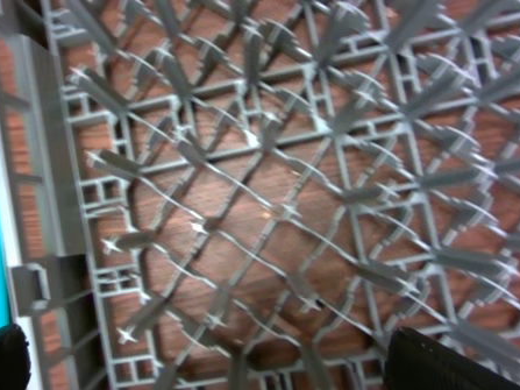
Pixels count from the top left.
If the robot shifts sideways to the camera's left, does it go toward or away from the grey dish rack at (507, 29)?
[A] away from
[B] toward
[A]

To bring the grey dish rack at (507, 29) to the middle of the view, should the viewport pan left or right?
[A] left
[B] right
[B]

